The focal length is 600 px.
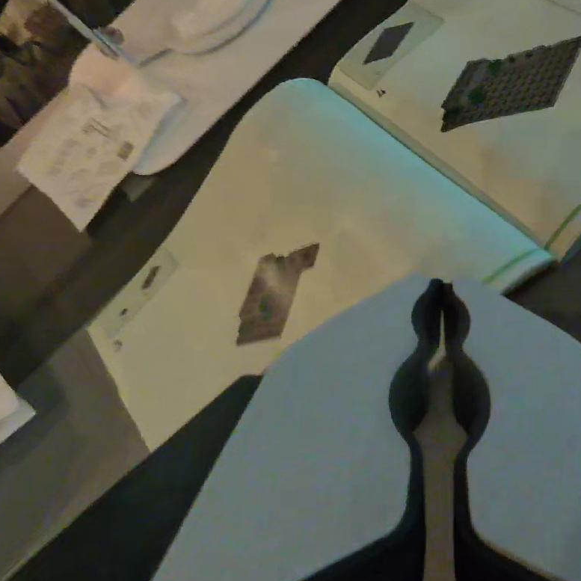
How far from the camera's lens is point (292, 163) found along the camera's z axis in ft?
0.983

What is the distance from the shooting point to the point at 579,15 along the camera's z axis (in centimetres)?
26.5

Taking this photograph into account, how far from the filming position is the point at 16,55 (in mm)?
2332

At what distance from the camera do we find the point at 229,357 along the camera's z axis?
0.976 feet

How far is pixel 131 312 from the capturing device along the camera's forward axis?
1.157 ft

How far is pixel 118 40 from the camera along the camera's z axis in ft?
1.447
